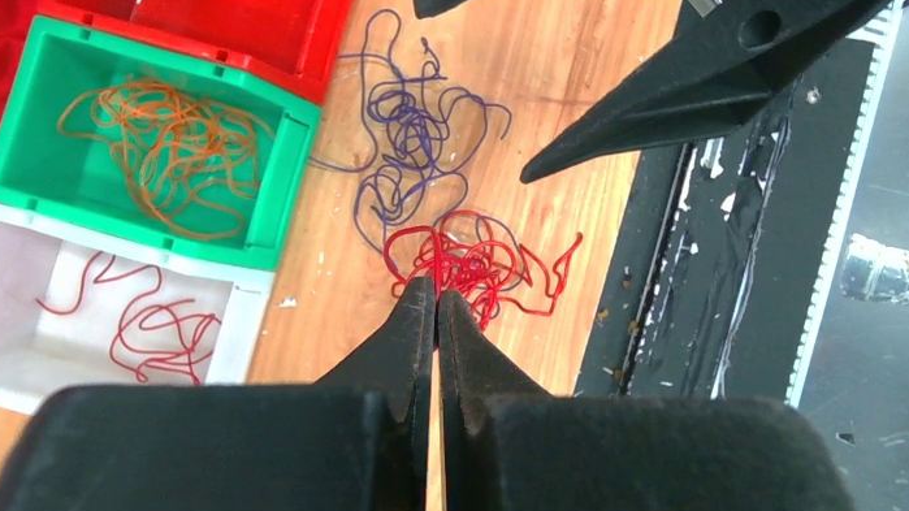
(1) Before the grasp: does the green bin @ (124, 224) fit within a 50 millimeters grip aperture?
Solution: no
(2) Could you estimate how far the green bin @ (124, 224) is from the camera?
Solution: 34.5 centimeters from the camera.
